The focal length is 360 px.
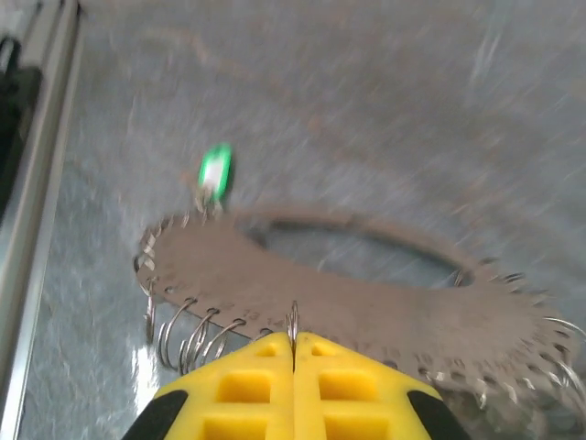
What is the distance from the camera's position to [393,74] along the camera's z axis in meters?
0.305

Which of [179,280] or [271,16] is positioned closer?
[179,280]

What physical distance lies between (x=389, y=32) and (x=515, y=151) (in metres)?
0.189

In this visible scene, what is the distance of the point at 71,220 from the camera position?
229 millimetres

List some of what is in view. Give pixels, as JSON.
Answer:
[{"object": "keyring", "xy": [366, 293]}]

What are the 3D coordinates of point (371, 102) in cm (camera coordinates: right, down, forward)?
(5.9, -9.1, 28.3)

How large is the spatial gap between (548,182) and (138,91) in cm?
32.8

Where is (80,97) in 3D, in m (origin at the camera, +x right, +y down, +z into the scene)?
(-0.197, -0.109, 0.323)

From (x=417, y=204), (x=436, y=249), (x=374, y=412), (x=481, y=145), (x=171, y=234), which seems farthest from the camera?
(x=481, y=145)

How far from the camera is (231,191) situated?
23.4 cm

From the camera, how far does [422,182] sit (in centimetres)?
22.5

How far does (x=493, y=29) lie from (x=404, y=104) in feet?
0.501

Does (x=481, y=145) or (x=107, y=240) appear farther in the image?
(x=481, y=145)

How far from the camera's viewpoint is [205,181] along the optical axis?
0.234m

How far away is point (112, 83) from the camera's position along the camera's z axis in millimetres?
334

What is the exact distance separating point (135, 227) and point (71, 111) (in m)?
0.164

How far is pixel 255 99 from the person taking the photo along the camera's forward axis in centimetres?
29.8

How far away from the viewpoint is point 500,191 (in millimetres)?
216
